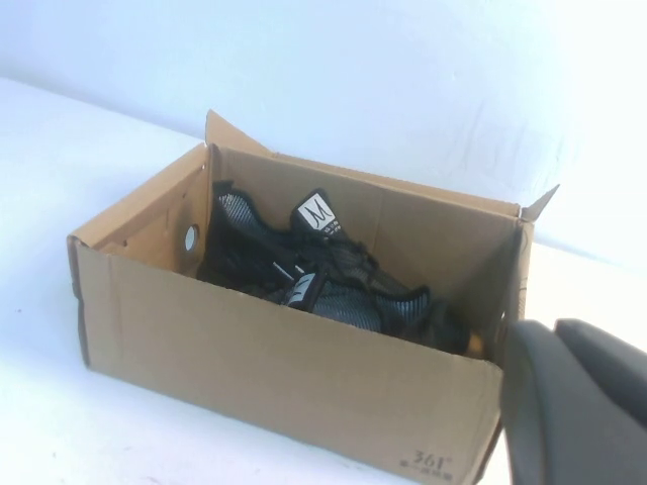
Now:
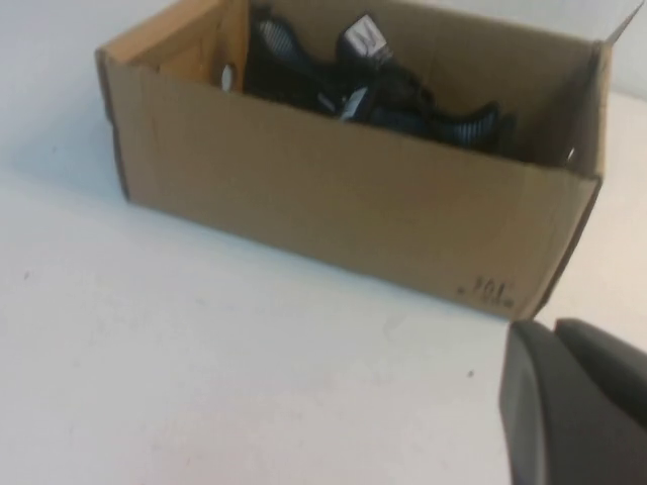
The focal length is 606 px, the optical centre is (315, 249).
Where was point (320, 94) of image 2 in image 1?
[275, 263]
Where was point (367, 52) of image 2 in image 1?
[317, 225]
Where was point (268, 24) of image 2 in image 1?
[229, 196]
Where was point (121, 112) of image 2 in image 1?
[88, 288]
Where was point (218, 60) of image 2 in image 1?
[183, 224]
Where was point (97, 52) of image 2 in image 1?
[70, 237]
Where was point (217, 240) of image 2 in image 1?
[174, 404]
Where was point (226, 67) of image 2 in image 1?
[191, 228]
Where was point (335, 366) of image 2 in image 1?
out of view
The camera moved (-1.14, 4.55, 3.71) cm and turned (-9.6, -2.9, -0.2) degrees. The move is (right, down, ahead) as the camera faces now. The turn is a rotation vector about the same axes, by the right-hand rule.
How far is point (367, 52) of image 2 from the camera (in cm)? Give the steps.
Match in image 1: (317, 225)
Lens distortion: small
With the camera's turn undone = (317, 225) rotated by (9.6, 2.9, 0.2) degrees = (348, 122)
Parallax in y = 122 - 52 = 70 px
Pixels from centre = 122 - 249 = -127 px
Depth = (focal length × move down - pixels from centre × move ahead) / parallax = (606 × 4.55 - (-127) × 3.71) / 70 = (2757.3 - (-471.17)) / 70 = 3228.47 / 70 = 46.1 cm
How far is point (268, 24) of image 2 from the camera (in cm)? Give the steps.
Match in image 1: (229, 196)
Lens distortion: small
With the camera's turn undone = (229, 196) rotated by (9.6, 2.9, 0.2) degrees = (258, 92)
Parallax in y = 92 - 24 = 68 px
Pixels from centre = 92 - 249 = -157 px
Depth = (focal length × move down - pixels from centre × move ahead) / parallax = (606 × 4.55 - (-157) × 3.71) / 68 = (2757.3 - (-582.47)) / 68 = 3339.77 / 68 = 49.1 cm
